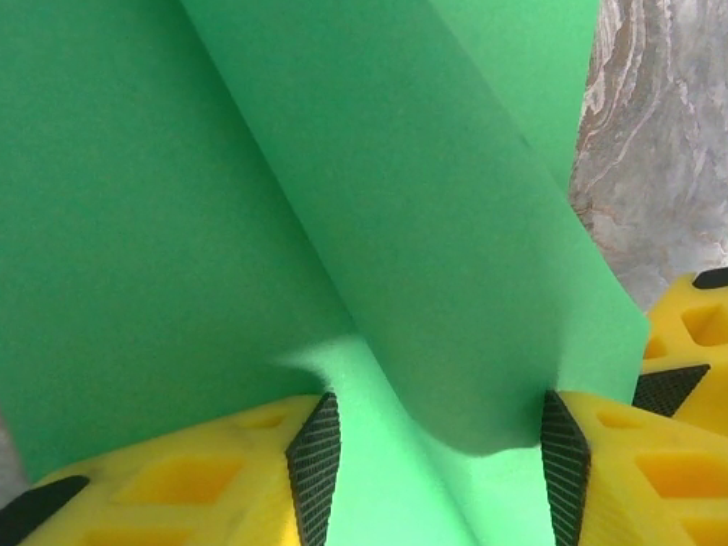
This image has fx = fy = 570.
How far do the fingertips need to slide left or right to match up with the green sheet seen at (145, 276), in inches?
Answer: 1.3 in to the left
